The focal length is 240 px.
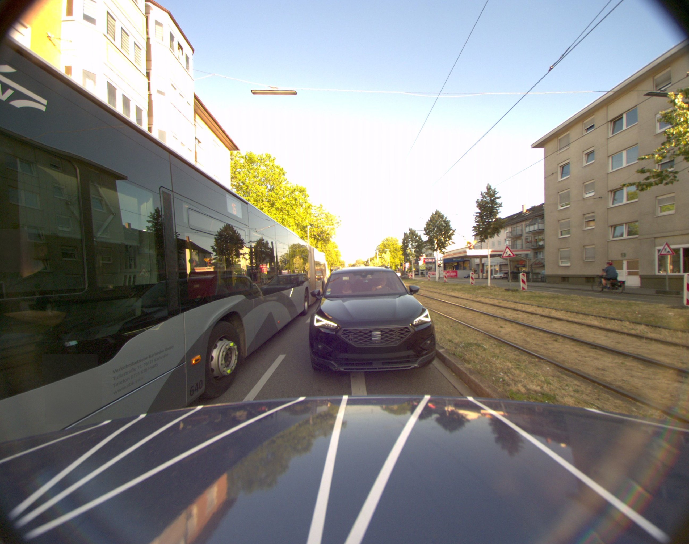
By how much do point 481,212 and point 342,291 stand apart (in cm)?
1682

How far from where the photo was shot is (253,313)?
4.09 m

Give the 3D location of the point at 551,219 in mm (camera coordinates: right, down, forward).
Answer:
(20383, -5451, 23913)

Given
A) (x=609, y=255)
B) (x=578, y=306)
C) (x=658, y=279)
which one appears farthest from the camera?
(x=609, y=255)

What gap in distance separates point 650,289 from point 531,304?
44.5 feet

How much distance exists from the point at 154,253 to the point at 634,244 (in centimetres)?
2697

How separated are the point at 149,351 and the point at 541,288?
26314 millimetres

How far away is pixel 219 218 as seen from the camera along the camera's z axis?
10.4 feet

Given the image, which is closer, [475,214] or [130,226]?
[130,226]

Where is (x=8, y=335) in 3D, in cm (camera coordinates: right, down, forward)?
(-166, 30, 119)

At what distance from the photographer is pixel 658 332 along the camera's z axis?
5.98 metres

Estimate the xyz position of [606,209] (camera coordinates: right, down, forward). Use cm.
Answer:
(2045, -510, 1898)

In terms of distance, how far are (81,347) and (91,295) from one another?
15.2 inches

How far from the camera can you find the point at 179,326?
2.31 m

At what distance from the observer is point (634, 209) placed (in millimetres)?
17219

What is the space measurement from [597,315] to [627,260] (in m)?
15.9

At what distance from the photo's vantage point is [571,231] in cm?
2189

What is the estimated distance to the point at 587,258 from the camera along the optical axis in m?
20.6

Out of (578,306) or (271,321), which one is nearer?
(271,321)

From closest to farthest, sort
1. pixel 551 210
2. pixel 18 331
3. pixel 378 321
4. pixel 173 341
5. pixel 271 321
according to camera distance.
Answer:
1. pixel 18 331
2. pixel 173 341
3. pixel 378 321
4. pixel 271 321
5. pixel 551 210

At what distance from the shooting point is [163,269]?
2.17 meters

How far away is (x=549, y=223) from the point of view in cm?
2425
